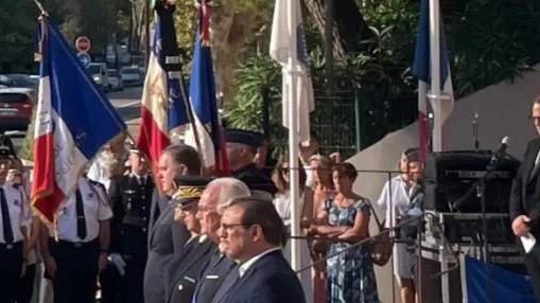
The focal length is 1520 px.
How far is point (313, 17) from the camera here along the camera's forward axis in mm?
20913

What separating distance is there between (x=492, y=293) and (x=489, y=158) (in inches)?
40.0

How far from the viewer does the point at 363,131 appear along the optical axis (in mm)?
20674

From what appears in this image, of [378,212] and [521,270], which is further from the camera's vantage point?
[378,212]

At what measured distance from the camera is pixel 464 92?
20158 millimetres

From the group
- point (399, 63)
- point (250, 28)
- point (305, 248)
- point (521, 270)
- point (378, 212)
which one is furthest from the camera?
point (250, 28)

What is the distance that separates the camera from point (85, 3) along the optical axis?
74.7 meters

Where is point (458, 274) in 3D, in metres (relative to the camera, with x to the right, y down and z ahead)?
(1.36, 0.89, 10.94)

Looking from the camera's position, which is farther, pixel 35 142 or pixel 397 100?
pixel 397 100

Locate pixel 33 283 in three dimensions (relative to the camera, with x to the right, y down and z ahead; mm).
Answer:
(-2268, 1266, 14520)

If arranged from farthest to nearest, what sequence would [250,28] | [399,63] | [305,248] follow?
[250,28] → [399,63] → [305,248]

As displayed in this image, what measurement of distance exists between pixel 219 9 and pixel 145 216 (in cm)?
1350

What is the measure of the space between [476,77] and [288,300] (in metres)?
14.3

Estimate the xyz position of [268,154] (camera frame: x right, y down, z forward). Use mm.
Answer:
(-15, 36, 20524)

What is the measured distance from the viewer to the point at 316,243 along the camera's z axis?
13.5 metres

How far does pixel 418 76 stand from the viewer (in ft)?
53.3

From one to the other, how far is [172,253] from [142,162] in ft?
20.5

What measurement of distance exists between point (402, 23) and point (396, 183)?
23.7ft

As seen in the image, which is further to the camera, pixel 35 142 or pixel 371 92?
pixel 371 92

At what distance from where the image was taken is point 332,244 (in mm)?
13358

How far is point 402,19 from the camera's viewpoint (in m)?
21.3

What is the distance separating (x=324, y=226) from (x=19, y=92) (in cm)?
2951

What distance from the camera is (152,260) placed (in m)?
8.60
